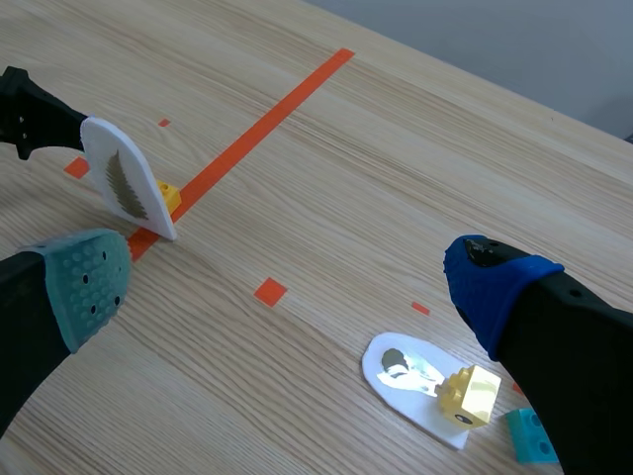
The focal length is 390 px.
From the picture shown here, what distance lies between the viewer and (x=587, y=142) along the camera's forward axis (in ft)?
1.48

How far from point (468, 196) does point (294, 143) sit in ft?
0.60

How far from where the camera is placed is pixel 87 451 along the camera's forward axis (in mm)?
240

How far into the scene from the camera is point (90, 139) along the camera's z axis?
0.851ft

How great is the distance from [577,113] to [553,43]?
35.2 centimetres

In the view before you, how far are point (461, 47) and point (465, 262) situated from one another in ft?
3.82

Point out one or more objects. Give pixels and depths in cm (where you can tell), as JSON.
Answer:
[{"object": "flat card", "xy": [415, 380], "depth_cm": 28.2}, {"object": "yellow block", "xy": [470, 391], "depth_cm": 24.8}, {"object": "teal block", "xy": [529, 435], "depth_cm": 25.4}, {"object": "small yellow foot brick", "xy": [170, 194]}]

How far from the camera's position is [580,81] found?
1.21m

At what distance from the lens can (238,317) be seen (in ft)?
0.97

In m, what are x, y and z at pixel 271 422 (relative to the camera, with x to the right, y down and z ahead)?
(-0.035, 0.126, 0.261)

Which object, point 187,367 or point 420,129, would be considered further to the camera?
point 420,129

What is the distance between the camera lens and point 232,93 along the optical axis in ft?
1.41

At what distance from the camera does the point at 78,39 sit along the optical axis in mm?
450

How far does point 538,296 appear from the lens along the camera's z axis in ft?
0.27

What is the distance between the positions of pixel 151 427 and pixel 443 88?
46.1 centimetres

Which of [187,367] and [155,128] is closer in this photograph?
[187,367]

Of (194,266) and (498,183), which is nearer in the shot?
(194,266)

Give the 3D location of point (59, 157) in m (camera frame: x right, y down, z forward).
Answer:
(-0.246, -0.073, 0.357)
